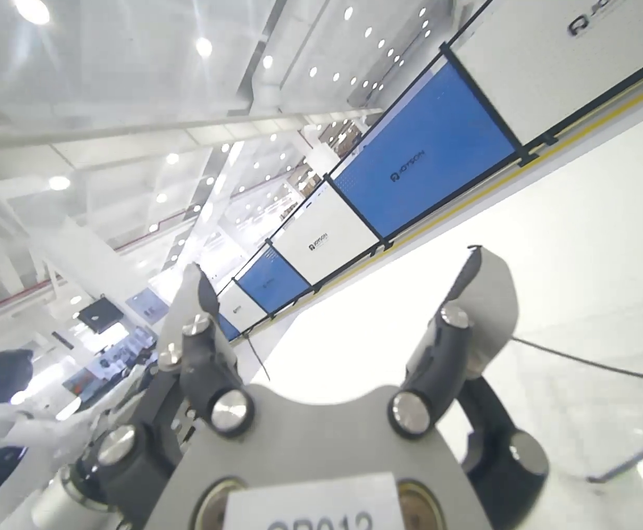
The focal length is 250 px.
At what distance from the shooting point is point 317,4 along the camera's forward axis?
525.3 centimetres

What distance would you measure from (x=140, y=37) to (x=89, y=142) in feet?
6.838

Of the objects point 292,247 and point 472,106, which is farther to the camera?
point 292,247

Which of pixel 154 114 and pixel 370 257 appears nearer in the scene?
pixel 370 257

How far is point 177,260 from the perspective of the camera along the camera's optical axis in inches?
294.56

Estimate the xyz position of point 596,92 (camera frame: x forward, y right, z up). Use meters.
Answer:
(1.326, 1.714, 1.076)

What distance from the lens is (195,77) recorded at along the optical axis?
5176 mm

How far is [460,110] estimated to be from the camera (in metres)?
1.769

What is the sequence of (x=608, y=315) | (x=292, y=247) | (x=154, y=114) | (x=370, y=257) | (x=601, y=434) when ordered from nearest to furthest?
1. (x=601, y=434)
2. (x=608, y=315)
3. (x=370, y=257)
4. (x=292, y=247)
5. (x=154, y=114)

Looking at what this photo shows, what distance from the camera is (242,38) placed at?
5.138 metres

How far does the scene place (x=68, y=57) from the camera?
3.673m

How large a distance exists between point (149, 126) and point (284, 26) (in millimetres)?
3908

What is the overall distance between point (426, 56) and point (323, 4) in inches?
139.00

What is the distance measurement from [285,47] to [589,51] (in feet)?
22.085

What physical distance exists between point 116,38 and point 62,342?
6149mm

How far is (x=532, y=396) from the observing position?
0.594ft

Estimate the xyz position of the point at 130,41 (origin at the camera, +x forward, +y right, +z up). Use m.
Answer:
(4.001, -3.369, 3.963)

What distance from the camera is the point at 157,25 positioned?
4.040 meters

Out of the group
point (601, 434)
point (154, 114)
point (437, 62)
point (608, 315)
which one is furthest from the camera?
point (154, 114)

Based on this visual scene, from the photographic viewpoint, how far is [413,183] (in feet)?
7.431

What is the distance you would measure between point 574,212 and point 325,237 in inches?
108.74

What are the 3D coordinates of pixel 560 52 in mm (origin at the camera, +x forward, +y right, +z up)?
(1282, 1445, 1286)

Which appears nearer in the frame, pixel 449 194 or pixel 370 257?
pixel 449 194
